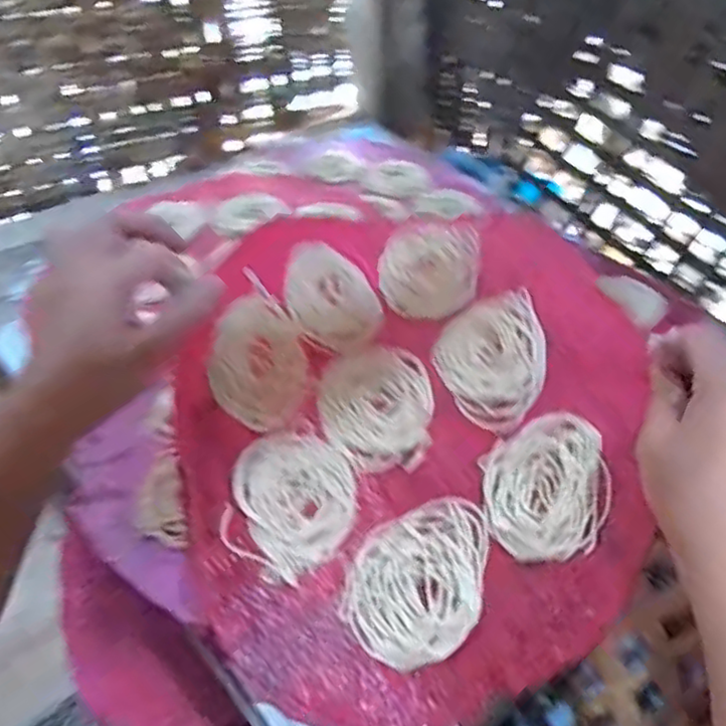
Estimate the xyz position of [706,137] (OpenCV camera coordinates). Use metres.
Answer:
(0.403, -0.264, 0.735)

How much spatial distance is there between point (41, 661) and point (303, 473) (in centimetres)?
110.9

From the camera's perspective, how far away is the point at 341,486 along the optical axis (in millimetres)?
428

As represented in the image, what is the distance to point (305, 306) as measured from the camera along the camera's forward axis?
456 mm

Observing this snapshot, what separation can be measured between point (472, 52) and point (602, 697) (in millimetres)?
884

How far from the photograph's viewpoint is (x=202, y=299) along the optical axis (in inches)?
15.09

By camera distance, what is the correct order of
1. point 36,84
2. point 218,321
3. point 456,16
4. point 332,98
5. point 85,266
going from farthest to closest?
point 332,98 → point 456,16 → point 36,84 → point 218,321 → point 85,266

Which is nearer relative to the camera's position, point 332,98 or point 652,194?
point 652,194

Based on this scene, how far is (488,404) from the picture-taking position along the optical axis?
420mm

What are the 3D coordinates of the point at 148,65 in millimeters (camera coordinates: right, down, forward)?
(-284, -400, 921)

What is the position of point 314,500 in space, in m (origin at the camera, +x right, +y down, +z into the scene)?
(-0.027, 0.081, 0.419)

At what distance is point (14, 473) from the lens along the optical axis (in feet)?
1.161

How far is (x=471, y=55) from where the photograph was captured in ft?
3.303

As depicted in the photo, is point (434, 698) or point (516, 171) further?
point (516, 171)

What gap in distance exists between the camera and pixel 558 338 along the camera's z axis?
0.410 metres

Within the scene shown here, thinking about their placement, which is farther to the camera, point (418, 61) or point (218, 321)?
point (418, 61)

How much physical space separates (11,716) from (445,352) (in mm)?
1231

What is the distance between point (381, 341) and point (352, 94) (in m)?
0.750

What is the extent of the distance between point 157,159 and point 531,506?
0.810 m

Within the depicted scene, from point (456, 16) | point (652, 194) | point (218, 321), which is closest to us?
point (218, 321)

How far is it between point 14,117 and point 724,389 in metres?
0.901

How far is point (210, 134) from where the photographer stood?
1011 millimetres

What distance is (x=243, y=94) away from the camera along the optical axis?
1004mm
